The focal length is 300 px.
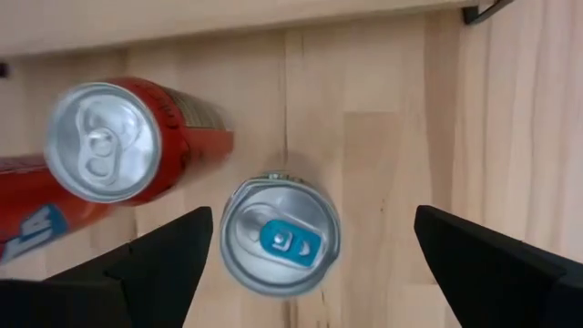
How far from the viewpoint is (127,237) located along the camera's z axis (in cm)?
26.5

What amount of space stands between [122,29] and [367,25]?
0.18 meters

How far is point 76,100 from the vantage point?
5.02 inches

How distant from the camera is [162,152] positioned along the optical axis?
0.13 metres

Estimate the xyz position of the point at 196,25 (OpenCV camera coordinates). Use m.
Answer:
(-0.062, -0.093, 0.196)

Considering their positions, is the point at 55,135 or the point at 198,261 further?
the point at 55,135

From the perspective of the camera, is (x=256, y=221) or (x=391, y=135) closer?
(x=256, y=221)

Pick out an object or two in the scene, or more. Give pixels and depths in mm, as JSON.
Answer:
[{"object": "red can", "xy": [109, 154], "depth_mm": 129}]

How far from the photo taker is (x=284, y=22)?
0.642 feet

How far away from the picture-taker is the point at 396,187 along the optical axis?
249 mm

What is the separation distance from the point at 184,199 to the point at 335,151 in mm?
137

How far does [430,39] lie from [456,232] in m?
0.20

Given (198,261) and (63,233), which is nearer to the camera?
(198,261)

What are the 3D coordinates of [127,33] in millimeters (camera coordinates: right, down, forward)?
(-111, -90, 200)

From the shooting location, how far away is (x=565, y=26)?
227 mm

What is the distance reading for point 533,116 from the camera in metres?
0.24

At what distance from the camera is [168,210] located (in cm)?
26.0

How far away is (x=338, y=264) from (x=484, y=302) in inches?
7.59
